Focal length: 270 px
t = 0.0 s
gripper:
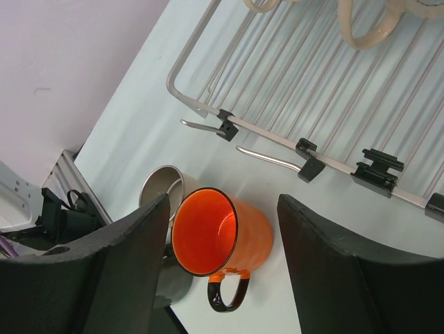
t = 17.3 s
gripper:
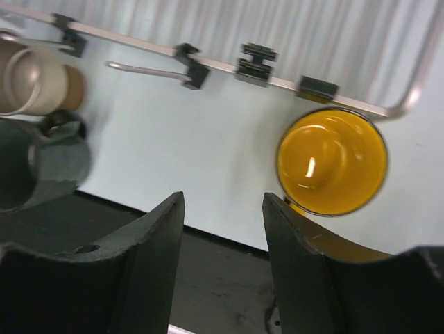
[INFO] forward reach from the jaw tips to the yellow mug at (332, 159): 10.6 centimetres.
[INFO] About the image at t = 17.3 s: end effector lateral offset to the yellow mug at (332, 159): 11.4 centimetres right.
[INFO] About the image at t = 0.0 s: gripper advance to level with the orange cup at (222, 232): 6.9 centimetres.
